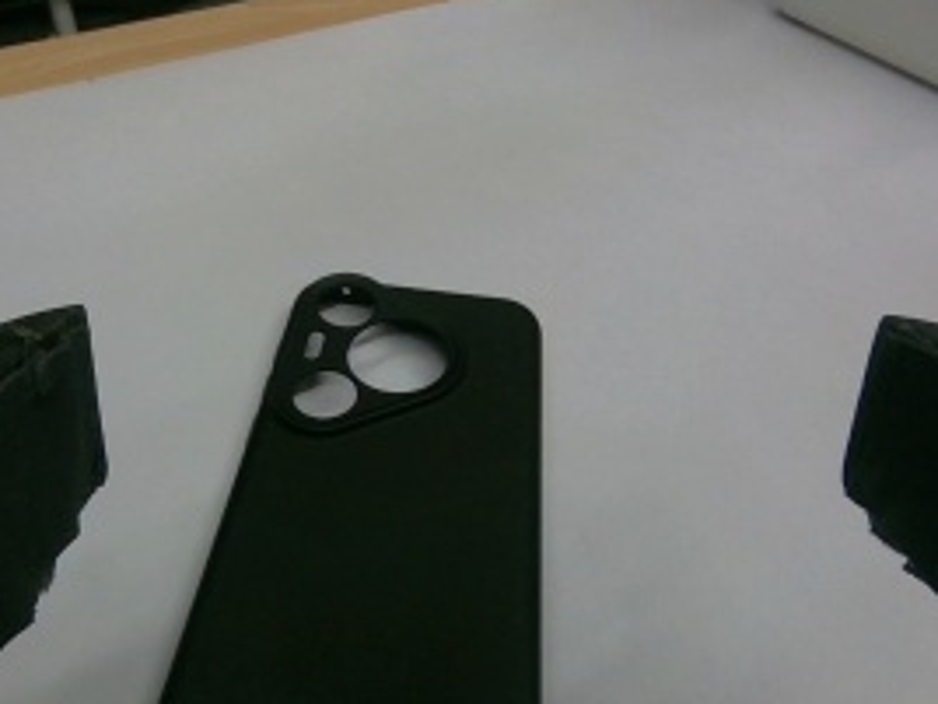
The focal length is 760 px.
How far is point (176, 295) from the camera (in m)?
0.251
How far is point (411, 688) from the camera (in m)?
0.156
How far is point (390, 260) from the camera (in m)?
0.269
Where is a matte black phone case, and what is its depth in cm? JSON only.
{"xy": [362, 625], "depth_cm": 16.5}
